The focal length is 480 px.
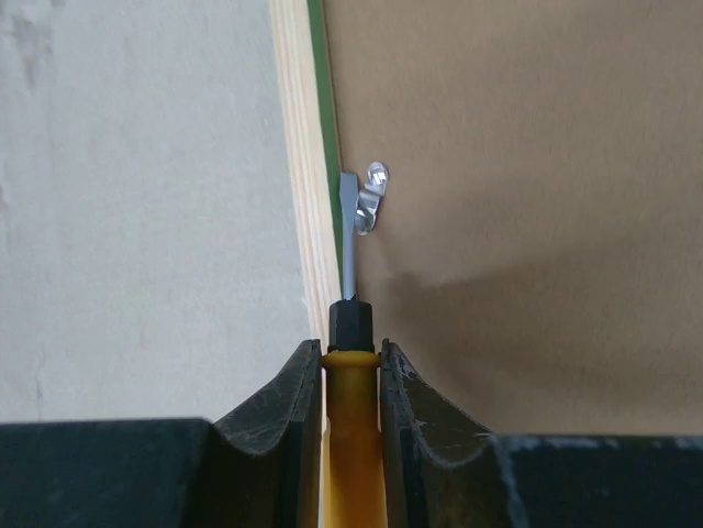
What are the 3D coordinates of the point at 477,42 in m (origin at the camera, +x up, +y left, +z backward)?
(0.066, -0.038, -0.142)

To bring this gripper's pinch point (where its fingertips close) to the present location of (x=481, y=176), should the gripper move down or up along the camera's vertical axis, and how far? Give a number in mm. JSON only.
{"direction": "up", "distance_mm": 55}

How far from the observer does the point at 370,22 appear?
0.156m

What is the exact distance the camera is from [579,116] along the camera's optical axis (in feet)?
0.430

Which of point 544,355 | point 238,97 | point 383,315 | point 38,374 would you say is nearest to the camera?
point 544,355

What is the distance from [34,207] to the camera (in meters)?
0.282

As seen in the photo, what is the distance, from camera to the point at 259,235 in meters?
0.200

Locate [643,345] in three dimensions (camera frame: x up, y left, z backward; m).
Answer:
(-0.023, -0.082, -0.131)

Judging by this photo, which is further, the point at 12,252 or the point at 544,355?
the point at 12,252

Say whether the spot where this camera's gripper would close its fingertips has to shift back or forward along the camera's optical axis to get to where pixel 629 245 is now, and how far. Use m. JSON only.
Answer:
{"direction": "back", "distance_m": 0.018}

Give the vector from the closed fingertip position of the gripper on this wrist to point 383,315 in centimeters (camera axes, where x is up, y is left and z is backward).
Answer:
(1.0, -1.1, -2.1)

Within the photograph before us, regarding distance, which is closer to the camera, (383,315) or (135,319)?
(383,315)

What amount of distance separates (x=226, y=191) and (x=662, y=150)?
0.521ft

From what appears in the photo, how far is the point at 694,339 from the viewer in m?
0.125

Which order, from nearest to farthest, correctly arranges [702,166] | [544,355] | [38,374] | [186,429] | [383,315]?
[186,429]
[702,166]
[544,355]
[383,315]
[38,374]

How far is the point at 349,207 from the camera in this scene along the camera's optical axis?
162 millimetres

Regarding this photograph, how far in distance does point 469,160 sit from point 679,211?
0.058 meters

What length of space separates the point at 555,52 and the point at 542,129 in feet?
0.069

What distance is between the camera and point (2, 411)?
1.132ft

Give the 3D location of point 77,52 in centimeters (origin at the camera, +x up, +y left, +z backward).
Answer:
(10.6, 13.8, -24.1)

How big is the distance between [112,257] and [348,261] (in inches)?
6.11

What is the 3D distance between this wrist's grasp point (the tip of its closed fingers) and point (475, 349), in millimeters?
40

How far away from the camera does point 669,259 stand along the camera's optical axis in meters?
0.126

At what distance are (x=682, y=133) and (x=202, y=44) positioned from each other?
0.581ft

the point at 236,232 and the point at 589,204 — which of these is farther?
the point at 236,232

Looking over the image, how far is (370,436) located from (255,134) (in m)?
0.128

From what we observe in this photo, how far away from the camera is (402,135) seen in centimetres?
15.6
